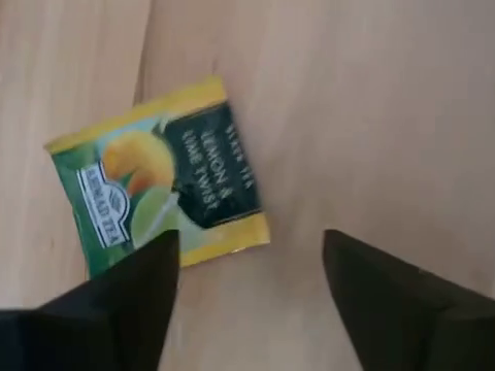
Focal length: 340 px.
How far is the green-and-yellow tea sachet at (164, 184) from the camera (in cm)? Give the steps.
True size: about 7.3 cm
Opposite edges: (75, 215), (246, 157)
Size in pixels = sqrt((246 - 75)^2 + (215 - 157)^2) = 181 px
Distance = focal length * true size / size in pixels = 340 * 7.3 / 181 = 13.7 cm
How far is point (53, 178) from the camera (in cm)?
14.1
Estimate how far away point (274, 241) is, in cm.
12.5
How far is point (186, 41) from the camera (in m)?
0.13
